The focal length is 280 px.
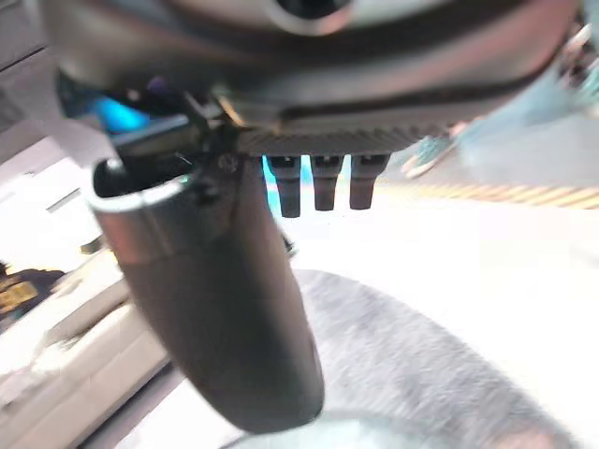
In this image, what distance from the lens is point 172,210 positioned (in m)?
0.050

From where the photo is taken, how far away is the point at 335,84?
4.8 cm

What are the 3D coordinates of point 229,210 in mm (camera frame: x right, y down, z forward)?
(-13, -5, 56)

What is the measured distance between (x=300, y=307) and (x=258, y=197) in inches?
1.33

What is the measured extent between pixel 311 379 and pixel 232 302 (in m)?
0.038

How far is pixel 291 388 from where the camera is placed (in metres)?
0.074

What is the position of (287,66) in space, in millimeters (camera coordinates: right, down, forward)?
(-2, -27, 45)

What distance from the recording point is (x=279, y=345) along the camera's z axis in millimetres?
69

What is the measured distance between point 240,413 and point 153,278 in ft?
0.142

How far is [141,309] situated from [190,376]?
0.020m

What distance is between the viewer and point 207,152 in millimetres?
53

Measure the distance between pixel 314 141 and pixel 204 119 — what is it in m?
0.024

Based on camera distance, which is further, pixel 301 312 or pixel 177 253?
pixel 301 312

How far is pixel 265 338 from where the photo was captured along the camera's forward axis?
66 mm

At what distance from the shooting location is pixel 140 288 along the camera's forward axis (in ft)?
0.181

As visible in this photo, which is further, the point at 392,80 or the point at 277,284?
the point at 277,284

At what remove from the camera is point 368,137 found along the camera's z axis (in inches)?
2.46

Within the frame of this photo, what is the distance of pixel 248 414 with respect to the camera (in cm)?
7.2

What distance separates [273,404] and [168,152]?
0.066 m

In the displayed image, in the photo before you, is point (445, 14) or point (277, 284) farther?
point (277, 284)

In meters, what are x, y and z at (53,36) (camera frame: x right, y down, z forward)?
(-0.031, -0.025, 0.035)
